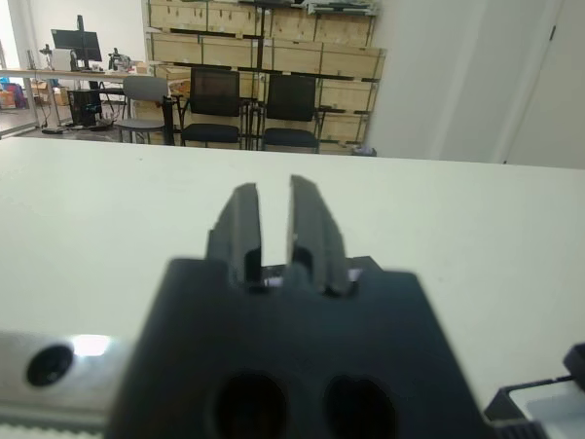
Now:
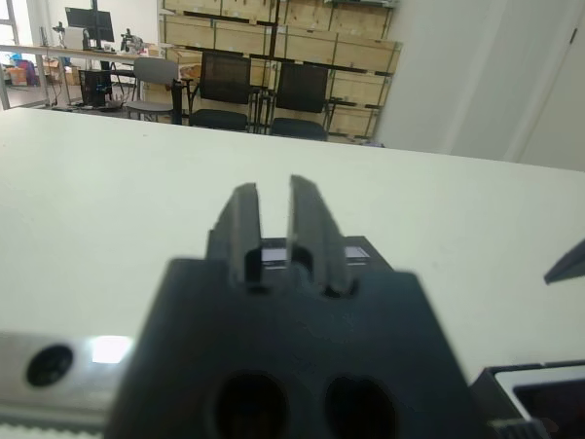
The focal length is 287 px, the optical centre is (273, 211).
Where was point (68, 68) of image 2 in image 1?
[56, 89]
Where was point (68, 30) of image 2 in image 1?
[55, 52]
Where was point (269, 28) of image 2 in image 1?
[255, 41]
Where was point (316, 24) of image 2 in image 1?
[302, 35]
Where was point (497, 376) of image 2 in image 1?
[511, 394]
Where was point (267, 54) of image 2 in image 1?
[254, 66]
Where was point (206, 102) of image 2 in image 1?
[197, 117]
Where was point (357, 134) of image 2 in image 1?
[348, 140]
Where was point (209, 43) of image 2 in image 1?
[197, 58]
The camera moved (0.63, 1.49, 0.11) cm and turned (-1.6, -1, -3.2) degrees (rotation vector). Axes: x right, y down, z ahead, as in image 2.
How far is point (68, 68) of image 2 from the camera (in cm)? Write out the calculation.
Match in image 1: (56, 89)
Lens distortion: small
Without the rotation = (56, 89) rotated by (1.6, 1, 3.2) degrees = (68, 69)
Shift in y = 69 − 68 = 1 px, too small to triangulate
Depth by eye ≈ 290.2 cm
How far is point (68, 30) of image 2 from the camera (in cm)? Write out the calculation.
Match in image 1: (55, 52)
Lens distortion: small
Without the rotation = (55, 52) rotated by (1.6, 1, 3.2) degrees = (69, 32)
Shift in y = 32 − 30 = 2 px, too small to triangulate
Depth by eye ≈ 255.1 cm
